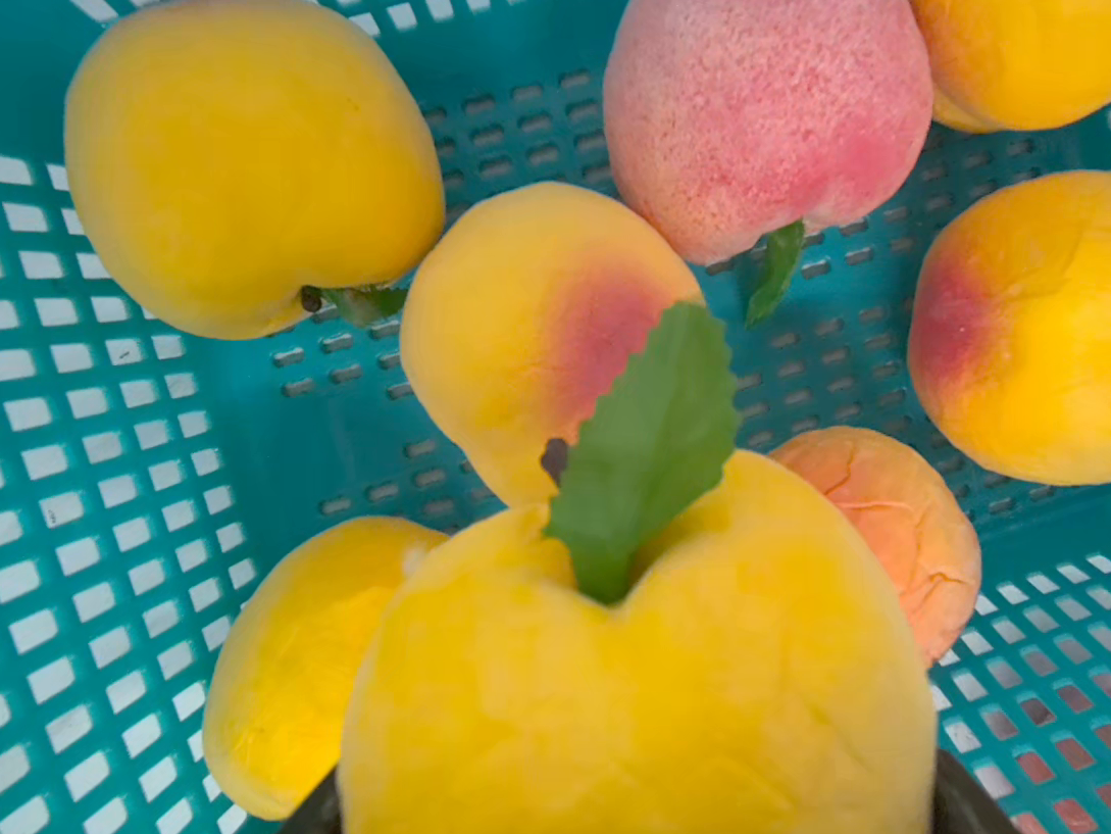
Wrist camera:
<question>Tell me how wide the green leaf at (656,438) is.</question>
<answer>1.6 cm</answer>
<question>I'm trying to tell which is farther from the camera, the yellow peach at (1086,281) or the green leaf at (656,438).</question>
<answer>the yellow peach</answer>
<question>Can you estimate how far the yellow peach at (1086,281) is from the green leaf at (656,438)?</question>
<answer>13.0 cm</answer>
